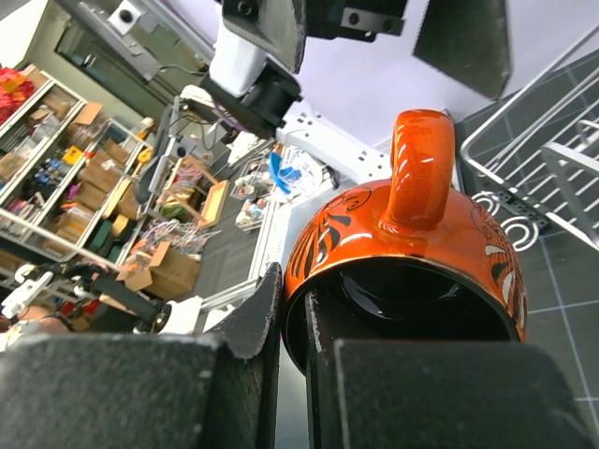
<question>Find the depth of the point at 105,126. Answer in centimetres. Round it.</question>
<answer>384 centimetres</answer>
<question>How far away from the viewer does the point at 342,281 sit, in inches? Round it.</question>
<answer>6 inches</answer>
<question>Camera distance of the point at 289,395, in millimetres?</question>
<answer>667 millimetres</answer>
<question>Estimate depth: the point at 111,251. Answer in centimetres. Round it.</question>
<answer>350 centimetres</answer>
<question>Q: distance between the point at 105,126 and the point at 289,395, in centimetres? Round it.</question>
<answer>401 centimetres</answer>
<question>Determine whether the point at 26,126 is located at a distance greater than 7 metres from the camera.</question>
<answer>nope</answer>
